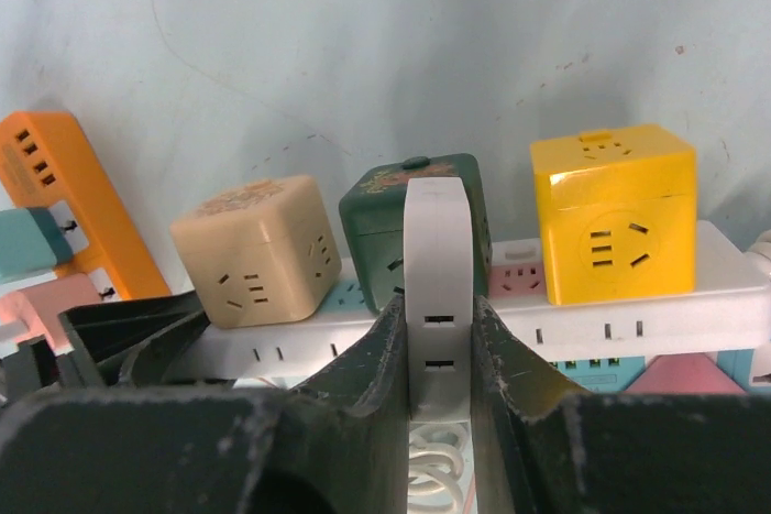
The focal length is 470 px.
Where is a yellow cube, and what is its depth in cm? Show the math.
Location: (615, 177)
Opposite edges: (539, 222), (695, 205)
Span in the image = sqrt((695 - 539)^2 + (222 - 205)^2) = 157 px
Physical span ≈ 5.8 cm
Distance = focal length * physical span / span in the image = 470 * 5.8 / 157 = 17.4 cm
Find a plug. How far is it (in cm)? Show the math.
Location: (252, 239)
Opposite edges: (191, 278), (331, 234)
Span in the image = sqrt((331 - 191)^2 + (278 - 234)^2) = 147 px
Physical span ≈ 7.0 cm
Distance = focal length * physical span / span in the image = 470 * 7.0 / 147 = 22.4 cm
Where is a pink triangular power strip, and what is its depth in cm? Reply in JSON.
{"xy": [680, 373], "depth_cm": 22.6}
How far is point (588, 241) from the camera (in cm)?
18.9
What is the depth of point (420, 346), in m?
0.13
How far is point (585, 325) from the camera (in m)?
0.20
